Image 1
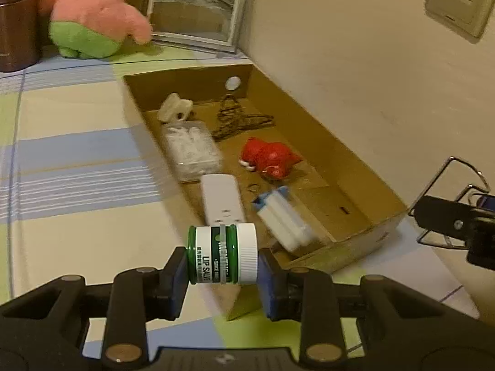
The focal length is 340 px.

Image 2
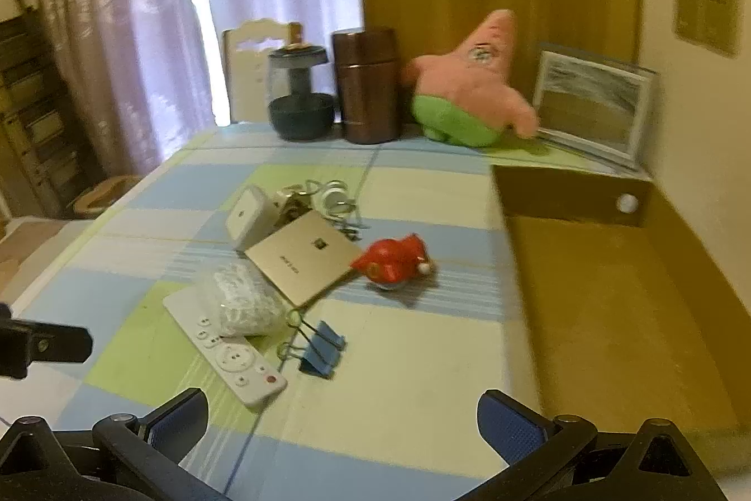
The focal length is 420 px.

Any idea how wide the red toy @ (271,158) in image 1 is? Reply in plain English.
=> The true width of the red toy @ (271,158) in image 1 is 4.5 cm.
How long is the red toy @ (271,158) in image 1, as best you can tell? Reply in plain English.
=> Judging from the image, the red toy @ (271,158) in image 1 is about 6.6 cm long.
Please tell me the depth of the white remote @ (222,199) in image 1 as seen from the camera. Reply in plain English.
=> From the lens, the white remote @ (222,199) in image 1 is about 35.7 cm away.
